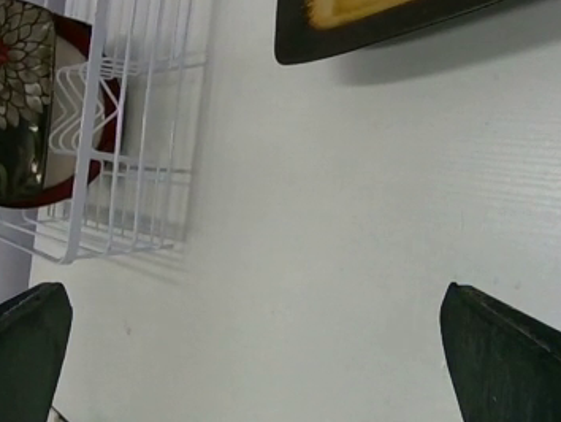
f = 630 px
What's the as-the-crow-flies distance from point column 555, row 49 to point column 376, row 86, in millimetres? Leave out the unit.
117

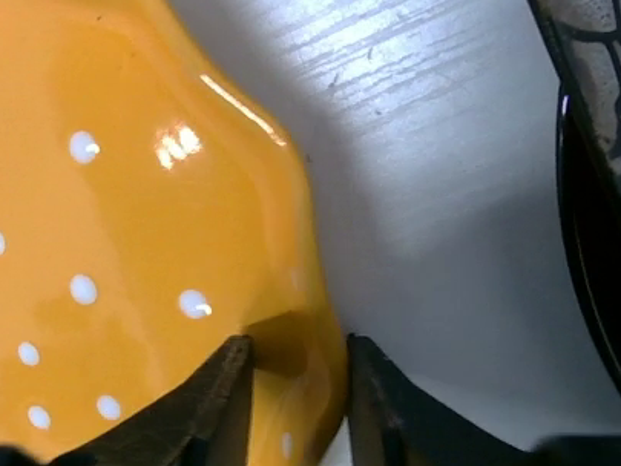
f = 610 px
What's the as-the-crow-flies distance from point column 575, row 387 to point column 253, row 40, in millimetres? Leave out the unit.
107

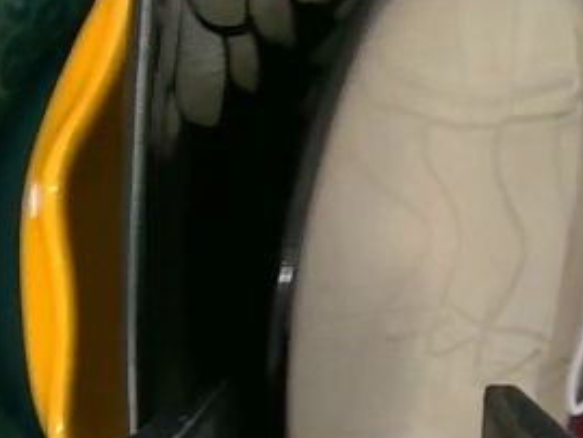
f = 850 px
What's the as-the-crow-flies distance from point column 37, row 29 to point column 510, row 176, in millimetres? Leave out the unit.
118

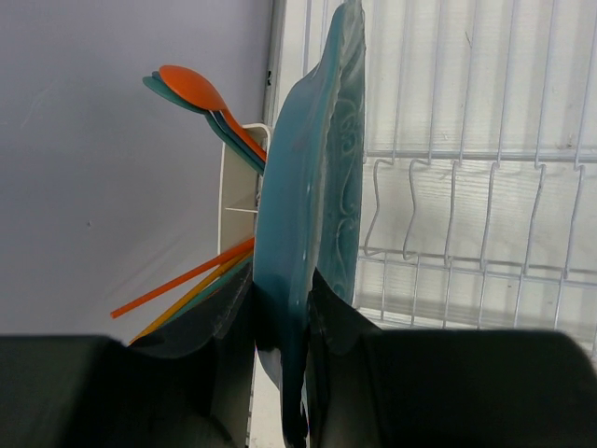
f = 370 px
What's the as-the-crow-flies distance from point column 217, row 303 to point column 467, row 147, in millimetres? Leave out the unit.
331

